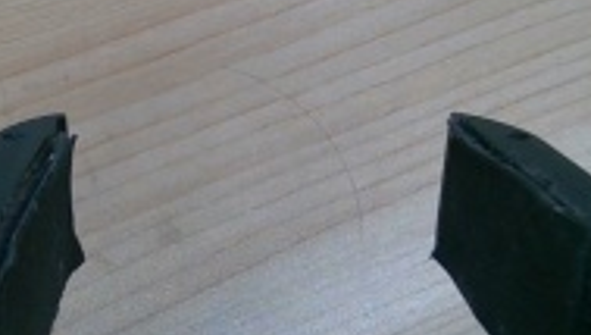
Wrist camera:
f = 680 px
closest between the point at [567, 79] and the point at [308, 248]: point at [308, 248]
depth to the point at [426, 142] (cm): 17
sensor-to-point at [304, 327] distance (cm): 15
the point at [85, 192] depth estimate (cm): 16
